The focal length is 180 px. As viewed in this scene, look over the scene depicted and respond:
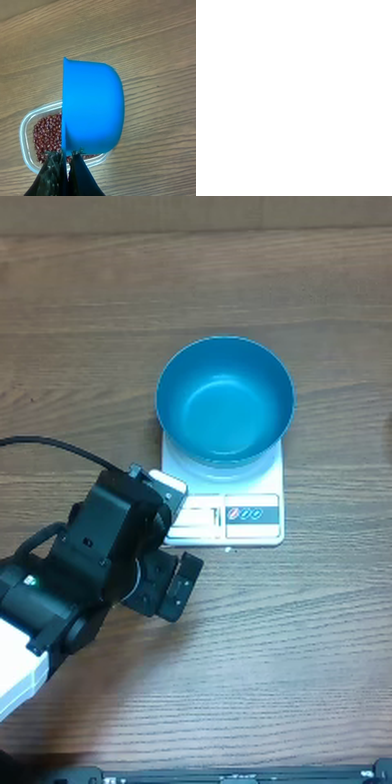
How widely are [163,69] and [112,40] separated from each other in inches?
4.88

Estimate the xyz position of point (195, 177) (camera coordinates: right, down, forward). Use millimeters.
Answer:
(169, 140, 342)

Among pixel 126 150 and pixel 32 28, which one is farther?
pixel 32 28

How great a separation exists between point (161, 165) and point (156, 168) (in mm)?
11

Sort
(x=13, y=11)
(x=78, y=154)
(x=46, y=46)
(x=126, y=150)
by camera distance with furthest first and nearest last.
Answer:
(x=13, y=11)
(x=46, y=46)
(x=126, y=150)
(x=78, y=154)

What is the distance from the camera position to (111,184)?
1.127ft

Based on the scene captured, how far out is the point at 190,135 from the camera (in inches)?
14.03

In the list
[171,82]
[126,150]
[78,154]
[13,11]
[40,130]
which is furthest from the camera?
[13,11]

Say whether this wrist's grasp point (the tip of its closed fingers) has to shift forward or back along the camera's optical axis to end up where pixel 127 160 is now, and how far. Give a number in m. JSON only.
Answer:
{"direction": "forward", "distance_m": 0.258}

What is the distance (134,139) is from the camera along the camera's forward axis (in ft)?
1.177

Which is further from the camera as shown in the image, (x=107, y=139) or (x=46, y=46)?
(x=46, y=46)

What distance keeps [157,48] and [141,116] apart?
14.9 centimetres

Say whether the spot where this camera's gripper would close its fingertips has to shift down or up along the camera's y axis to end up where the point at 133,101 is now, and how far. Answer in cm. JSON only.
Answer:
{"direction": "up", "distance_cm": 2.8}

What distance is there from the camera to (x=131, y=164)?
349 mm

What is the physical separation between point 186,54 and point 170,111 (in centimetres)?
12.5

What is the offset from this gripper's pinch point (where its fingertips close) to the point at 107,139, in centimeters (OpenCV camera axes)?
(2.1, -0.9, 1.7)

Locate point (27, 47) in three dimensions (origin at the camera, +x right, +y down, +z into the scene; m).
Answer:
(-0.173, -0.124, 0.412)

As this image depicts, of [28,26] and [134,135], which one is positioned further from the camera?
[28,26]

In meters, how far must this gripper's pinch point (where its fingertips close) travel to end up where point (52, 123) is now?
0.248

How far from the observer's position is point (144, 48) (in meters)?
0.397

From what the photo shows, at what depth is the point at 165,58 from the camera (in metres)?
0.390

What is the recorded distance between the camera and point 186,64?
0.386 meters

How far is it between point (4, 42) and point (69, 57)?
7.18 inches

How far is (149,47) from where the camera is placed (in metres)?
0.397

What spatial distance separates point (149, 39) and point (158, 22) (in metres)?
0.045

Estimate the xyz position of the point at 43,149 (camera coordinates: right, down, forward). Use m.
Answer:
(-0.101, 0.095, 0.315)

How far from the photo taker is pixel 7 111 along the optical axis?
1.249 ft
